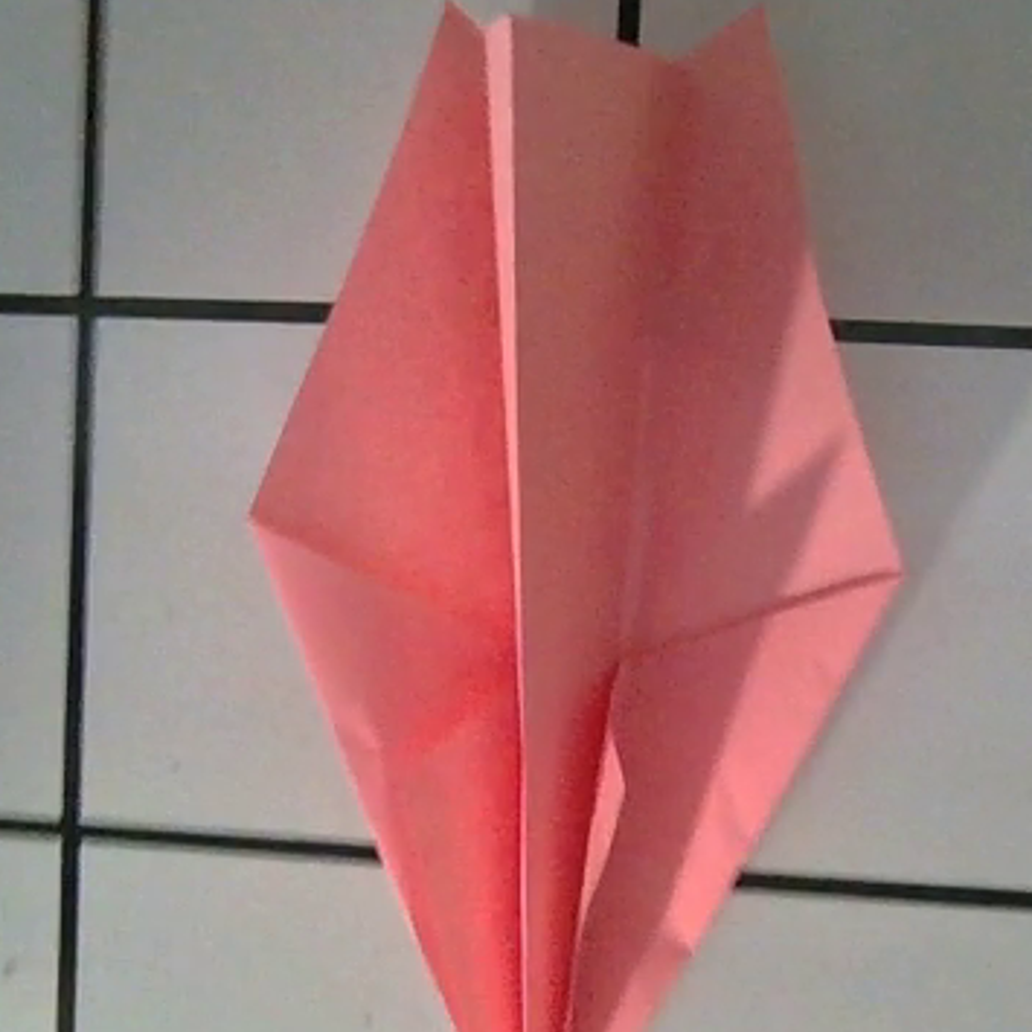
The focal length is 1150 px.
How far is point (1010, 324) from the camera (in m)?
0.202
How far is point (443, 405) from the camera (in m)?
0.194
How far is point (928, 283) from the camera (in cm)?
20.2
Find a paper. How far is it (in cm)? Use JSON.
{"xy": [568, 518], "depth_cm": 18.9}
